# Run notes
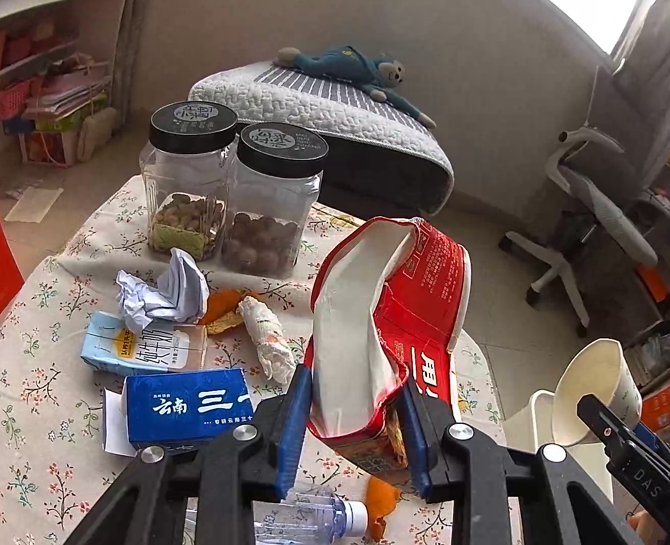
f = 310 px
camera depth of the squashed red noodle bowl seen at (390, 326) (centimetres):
13.1
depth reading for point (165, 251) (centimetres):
33.5
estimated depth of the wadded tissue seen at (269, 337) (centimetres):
27.6
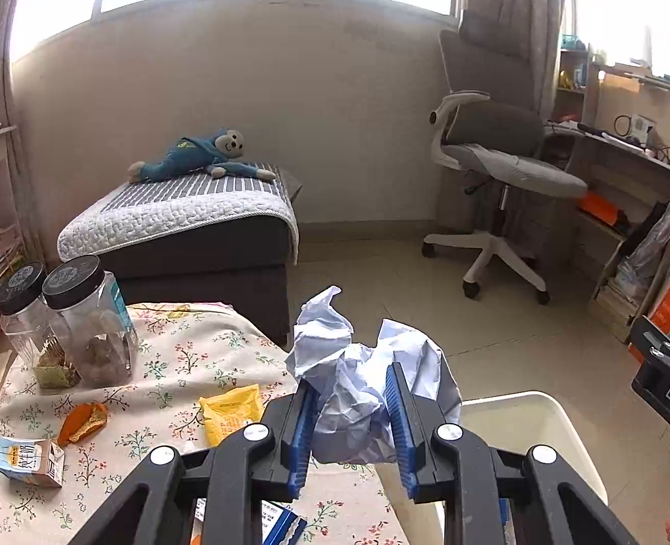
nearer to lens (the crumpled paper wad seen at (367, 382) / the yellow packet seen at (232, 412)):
crumpled paper wad
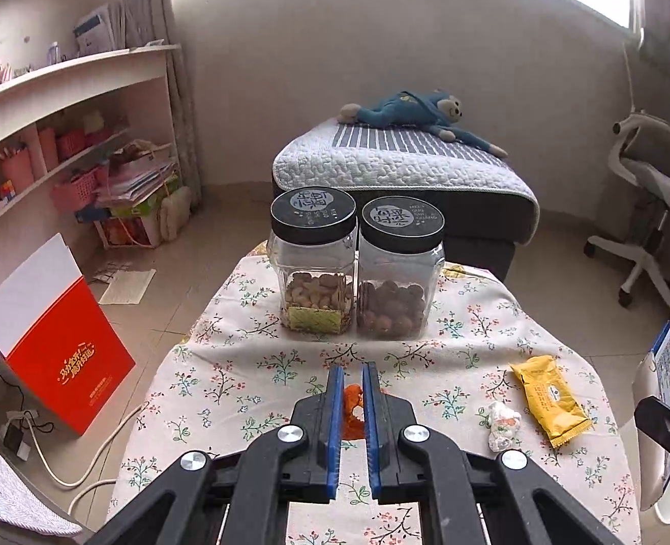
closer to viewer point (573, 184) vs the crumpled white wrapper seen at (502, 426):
crumpled white wrapper seen at (502, 426)
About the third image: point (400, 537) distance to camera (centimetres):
20.1
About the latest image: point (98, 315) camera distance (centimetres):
53.1
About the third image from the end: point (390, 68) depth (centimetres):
73.6
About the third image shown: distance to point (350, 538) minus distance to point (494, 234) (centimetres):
-40.5
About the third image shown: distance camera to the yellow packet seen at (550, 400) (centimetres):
29.1
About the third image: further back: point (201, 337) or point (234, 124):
point (234, 124)
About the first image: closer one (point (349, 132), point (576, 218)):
point (349, 132)
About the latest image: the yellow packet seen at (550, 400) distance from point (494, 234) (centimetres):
40.4
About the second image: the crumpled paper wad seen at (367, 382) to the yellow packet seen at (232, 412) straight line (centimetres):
26.0
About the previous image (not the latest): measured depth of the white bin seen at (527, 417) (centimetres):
34.6
